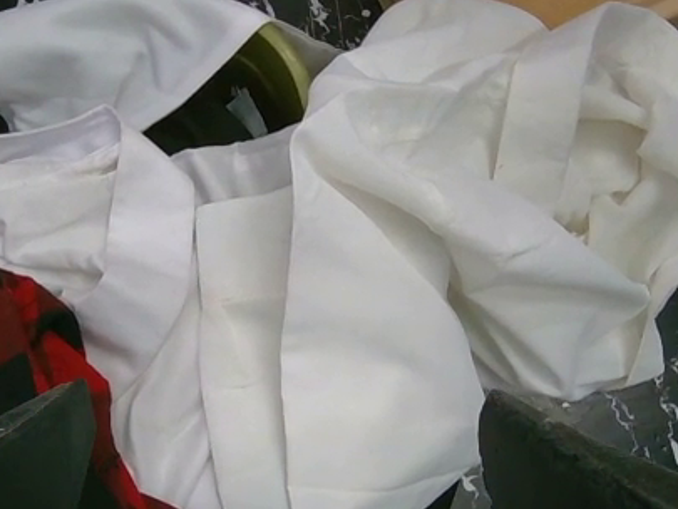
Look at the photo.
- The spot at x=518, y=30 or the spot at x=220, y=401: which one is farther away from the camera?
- The spot at x=518, y=30.
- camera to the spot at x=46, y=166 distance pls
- 33.2 cm.
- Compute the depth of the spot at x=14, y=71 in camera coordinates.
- 33.8 cm.
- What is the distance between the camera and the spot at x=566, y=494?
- 10.1 cm.
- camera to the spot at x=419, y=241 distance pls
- 33.0 cm.
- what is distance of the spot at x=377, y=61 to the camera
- 35.7 cm.
